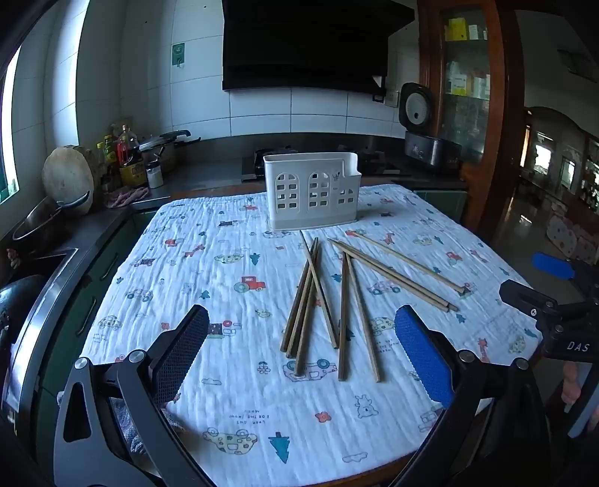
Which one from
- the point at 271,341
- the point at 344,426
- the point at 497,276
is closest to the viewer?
the point at 344,426

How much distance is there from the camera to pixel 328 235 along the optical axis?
0.452 meters

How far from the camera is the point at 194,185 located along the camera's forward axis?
0.784 metres

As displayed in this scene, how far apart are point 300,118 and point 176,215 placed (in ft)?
3.031

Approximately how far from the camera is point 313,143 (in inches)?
47.81

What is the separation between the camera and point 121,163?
707mm

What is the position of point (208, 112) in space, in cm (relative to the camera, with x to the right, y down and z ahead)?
(-49.6, -68.4, 101.4)

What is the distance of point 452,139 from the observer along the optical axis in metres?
1.070

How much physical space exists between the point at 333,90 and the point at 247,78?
0.482m

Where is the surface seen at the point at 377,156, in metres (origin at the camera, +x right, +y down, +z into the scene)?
(0.370, -0.424, 1.048)

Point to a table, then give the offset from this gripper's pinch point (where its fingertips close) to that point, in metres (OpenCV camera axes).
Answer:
[224, 412], offset (-0.075, 0.130, 0.039)

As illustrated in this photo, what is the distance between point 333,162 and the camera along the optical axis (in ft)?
1.356

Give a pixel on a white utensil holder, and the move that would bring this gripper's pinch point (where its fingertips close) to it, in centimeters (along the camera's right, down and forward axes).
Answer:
[312, 195], offset (2.0, -12.6, 31.2)

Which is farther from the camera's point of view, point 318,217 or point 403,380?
point 318,217

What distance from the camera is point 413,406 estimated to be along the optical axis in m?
0.169

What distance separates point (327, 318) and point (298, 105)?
1185mm

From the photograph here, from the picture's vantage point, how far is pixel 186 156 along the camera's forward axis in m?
1.075

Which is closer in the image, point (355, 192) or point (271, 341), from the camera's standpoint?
point (271, 341)

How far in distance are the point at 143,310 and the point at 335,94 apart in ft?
4.321
